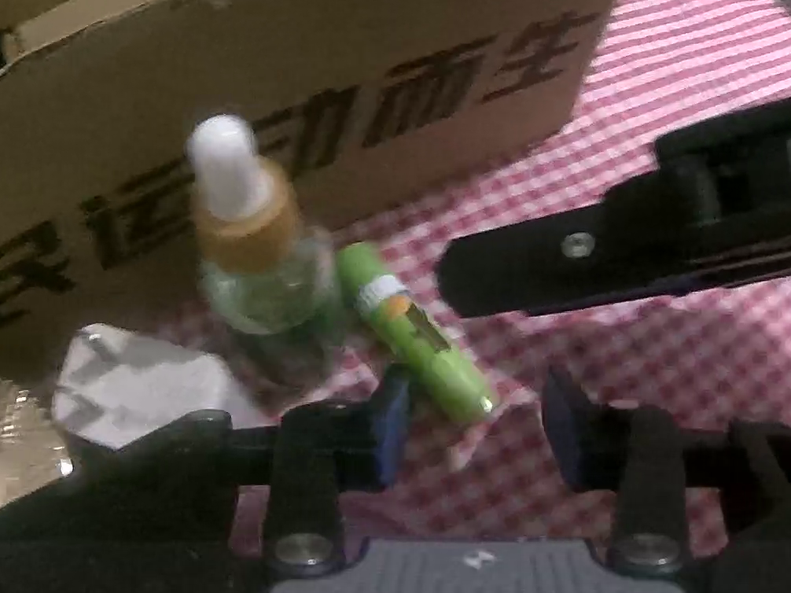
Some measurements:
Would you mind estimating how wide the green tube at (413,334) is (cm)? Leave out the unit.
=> 1.5
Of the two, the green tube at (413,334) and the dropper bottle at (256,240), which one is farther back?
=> green tube
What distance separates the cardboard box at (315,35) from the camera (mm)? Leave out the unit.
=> 117
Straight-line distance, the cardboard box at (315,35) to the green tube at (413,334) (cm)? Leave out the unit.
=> 8.5
